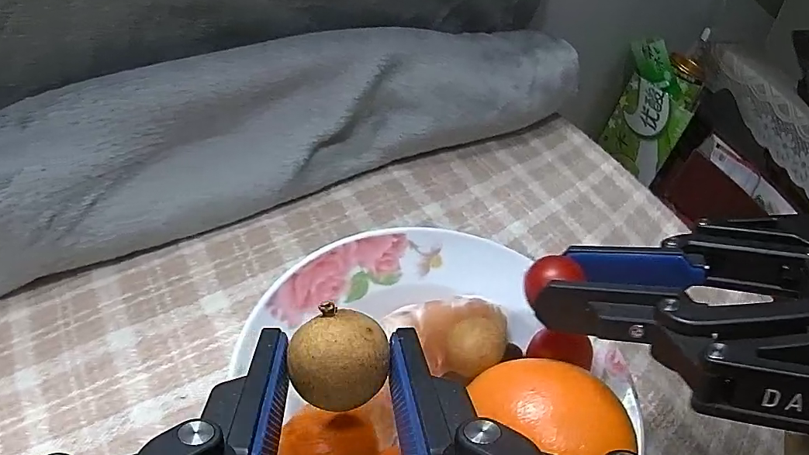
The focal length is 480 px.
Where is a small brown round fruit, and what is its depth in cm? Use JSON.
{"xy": [337, 353], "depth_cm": 10.6}
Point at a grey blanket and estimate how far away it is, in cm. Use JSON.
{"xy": [105, 168], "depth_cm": 20.5}
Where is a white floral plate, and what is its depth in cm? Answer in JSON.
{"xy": [380, 273], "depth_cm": 21.7}
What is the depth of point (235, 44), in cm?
25.0
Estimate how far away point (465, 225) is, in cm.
28.7
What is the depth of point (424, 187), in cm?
30.5
